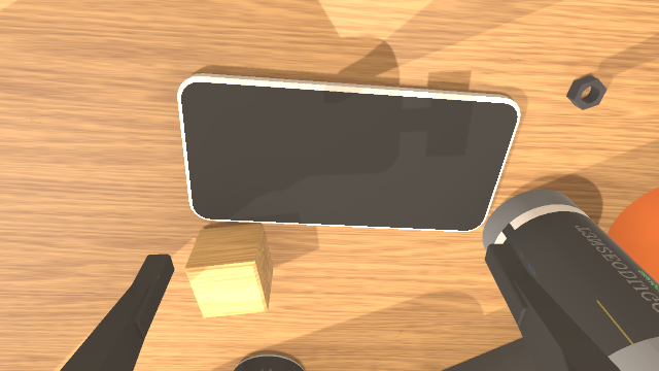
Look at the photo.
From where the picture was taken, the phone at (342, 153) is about 19.1 cm away.
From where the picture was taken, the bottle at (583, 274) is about 16.3 cm away.
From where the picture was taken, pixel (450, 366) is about 29.0 cm away.
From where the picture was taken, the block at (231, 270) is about 19.1 cm away.
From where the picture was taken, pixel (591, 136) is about 20.0 cm away.
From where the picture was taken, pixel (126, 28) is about 16.7 cm away.
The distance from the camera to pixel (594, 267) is 16.4 cm.
